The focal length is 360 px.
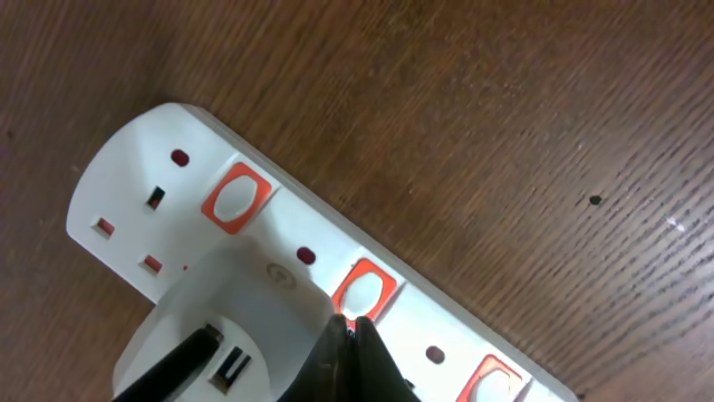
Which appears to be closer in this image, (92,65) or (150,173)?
(150,173)

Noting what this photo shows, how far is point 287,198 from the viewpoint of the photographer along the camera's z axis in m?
0.126

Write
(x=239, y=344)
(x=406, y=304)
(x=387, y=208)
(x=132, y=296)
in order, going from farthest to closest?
(x=132, y=296) > (x=387, y=208) > (x=406, y=304) > (x=239, y=344)

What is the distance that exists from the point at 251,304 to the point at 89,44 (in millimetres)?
143

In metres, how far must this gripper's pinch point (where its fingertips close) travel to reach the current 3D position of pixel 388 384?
0.037

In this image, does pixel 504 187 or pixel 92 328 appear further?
pixel 92 328

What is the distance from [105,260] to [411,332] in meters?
0.116

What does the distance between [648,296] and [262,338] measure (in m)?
0.141

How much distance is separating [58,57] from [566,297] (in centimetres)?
23.7

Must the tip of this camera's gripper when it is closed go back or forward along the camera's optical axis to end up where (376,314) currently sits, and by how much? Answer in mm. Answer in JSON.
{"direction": "forward", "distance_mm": 29}

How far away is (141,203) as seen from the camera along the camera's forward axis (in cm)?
13.1

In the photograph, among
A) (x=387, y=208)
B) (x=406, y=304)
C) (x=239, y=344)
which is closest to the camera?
(x=239, y=344)

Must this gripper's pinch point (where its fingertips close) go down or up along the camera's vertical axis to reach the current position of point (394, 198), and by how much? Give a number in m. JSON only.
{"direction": "up", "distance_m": 0.036}

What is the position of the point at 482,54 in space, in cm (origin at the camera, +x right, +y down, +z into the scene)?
(4.8, -5.4, 13.4)

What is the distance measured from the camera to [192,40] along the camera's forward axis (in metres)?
0.148

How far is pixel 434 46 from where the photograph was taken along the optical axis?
0.447ft

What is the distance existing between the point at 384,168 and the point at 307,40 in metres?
0.059

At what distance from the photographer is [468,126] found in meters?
0.138

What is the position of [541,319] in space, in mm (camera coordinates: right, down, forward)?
(74, 47, 142)

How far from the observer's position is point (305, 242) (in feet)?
0.414

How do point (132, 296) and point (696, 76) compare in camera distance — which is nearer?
point (696, 76)

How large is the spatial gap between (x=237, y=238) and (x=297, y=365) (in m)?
0.051

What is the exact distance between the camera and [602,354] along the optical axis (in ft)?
0.461

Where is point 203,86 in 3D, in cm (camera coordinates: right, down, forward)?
(-6.2, -4.7, 15.0)

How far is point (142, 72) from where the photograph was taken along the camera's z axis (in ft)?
0.502

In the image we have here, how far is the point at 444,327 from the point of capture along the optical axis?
4.89 inches

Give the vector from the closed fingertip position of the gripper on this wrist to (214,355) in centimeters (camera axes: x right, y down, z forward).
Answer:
(-3.6, 0.6, 0.0)
